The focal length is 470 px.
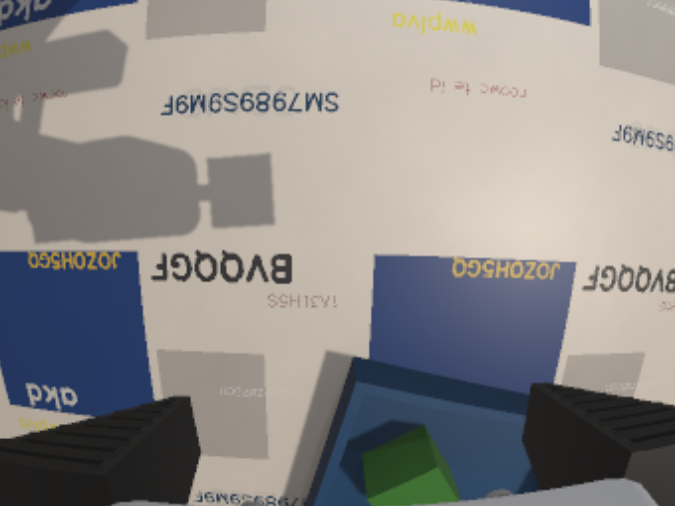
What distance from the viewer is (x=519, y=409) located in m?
0.28

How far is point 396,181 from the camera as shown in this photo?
0.28 m

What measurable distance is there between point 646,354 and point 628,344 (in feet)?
0.08

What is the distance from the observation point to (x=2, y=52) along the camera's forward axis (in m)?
0.25

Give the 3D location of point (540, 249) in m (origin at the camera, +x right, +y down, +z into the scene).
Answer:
(0.133, -0.004, 0.288)

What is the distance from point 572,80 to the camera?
0.27m

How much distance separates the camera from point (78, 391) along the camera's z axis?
305 mm

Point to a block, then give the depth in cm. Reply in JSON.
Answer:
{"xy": [407, 473], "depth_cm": 27.2}

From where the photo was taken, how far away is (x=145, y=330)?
11.63 inches

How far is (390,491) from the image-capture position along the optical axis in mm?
266

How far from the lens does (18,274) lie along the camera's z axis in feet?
0.94

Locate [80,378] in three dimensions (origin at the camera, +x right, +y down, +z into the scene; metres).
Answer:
(-0.191, 0.090, 0.303)
